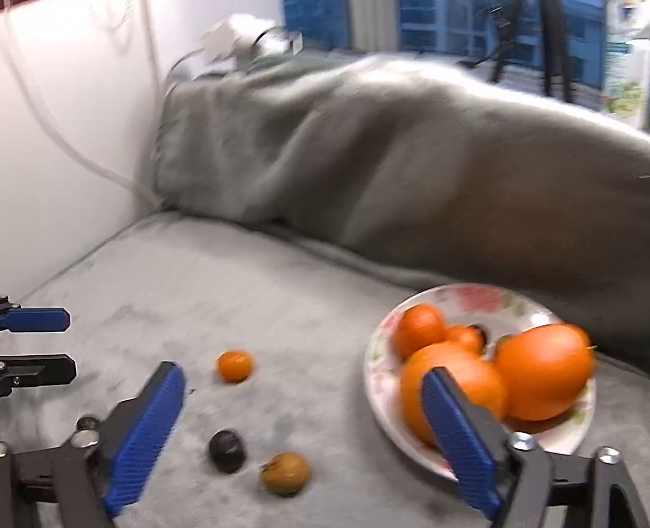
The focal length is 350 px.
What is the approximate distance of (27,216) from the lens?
13.11 inches

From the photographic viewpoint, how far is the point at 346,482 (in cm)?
18.5

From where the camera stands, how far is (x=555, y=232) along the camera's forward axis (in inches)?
9.23

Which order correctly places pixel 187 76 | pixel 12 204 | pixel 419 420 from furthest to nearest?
pixel 187 76 → pixel 12 204 → pixel 419 420

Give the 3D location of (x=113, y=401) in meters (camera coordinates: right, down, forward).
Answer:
(-0.172, 0.113, 0.230)

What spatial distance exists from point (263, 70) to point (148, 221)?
293mm

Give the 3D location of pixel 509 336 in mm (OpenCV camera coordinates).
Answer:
(151, 57, 249)

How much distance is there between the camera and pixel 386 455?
20.0cm

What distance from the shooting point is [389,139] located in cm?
29.0

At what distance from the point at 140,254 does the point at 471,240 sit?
0.391 metres

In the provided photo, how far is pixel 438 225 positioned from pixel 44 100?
1.624ft

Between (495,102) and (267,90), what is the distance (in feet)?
0.709

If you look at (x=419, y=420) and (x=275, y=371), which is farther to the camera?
(x=275, y=371)

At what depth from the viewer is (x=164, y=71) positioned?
43.2 cm

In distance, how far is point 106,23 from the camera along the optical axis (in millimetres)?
327

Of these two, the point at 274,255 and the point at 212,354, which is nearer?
the point at 212,354

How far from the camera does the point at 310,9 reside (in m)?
0.786

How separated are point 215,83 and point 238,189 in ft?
0.479

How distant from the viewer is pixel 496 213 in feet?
0.838

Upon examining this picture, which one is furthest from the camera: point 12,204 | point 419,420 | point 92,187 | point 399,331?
point 92,187

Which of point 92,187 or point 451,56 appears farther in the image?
point 451,56

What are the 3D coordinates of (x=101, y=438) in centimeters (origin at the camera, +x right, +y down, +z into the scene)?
(-5.3, 4.2, 6.3)

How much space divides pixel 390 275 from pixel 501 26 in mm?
286
